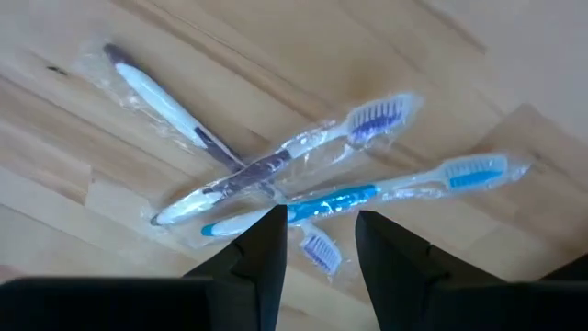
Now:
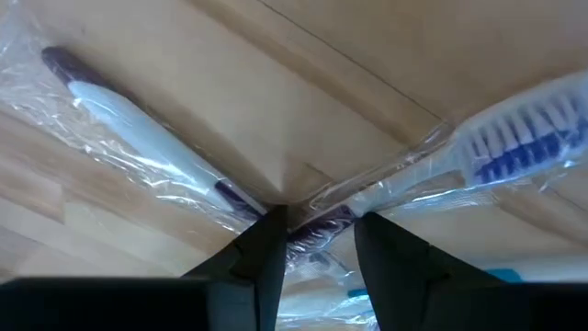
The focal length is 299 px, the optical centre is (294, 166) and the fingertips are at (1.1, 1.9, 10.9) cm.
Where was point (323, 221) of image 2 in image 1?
[267, 161]
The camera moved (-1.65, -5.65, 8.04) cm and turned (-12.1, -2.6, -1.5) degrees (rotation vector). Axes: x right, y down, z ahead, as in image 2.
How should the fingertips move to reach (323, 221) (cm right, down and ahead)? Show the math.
Same point in image 1: (267, 161)
Lens distortion: small
With the camera's turn undone = (267, 161) rotated by (12.1, 2.6, 1.5) degrees = (281, 96)
Parallax in y = 96 - 221 = -125 px
Pixels from centre = 96 - 166 = -70 px
Depth = (focal length * move down - pixels from centre * move ahead) / parallax = (299 * (-5.65) - (-70) * 8.04) / (-125) = (-1689.35 - (-562.8)) / (-125) = -1126.55 / (-125) = 9.0 cm
Right of the camera = (x - centre x) * depth / focal length = (323 - 294) * 9.0 / 299 = 0.9 cm
Down from the camera = (y - centre y) * depth / focal length = (221 - 166) * 9.0 / 299 = 1.7 cm
Offset = (right, down, depth) - fingertips = (0.9, 1.7, 9.0) - (1.1, 1.9, 10.9) = (-0.2, -0.2, -1.9) cm
Would the fingertips close on that exact spot? yes
